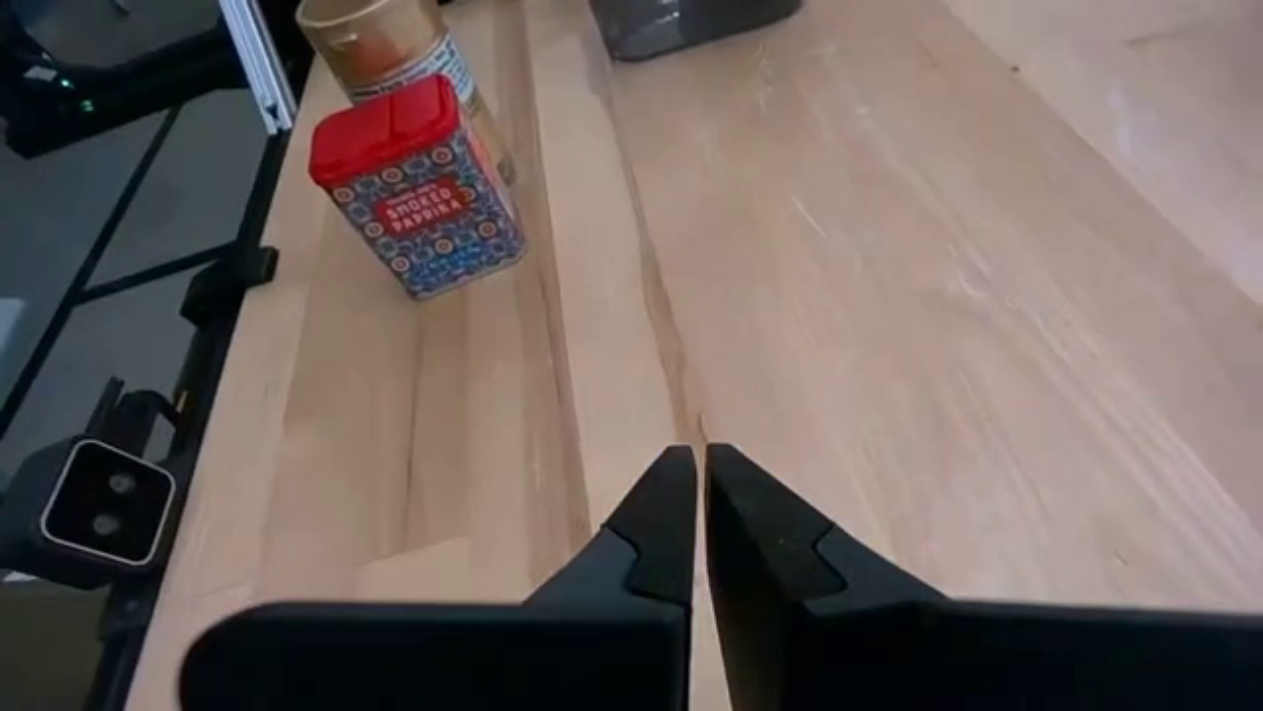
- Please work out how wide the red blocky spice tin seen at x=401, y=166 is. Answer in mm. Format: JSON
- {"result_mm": 66}
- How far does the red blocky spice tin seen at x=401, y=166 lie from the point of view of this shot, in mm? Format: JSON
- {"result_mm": 263}
